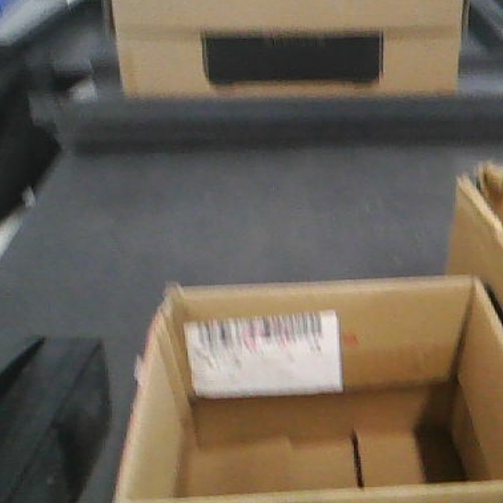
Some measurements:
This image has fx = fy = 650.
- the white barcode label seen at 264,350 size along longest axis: 3.8 inches
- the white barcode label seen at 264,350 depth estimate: 16.5 inches
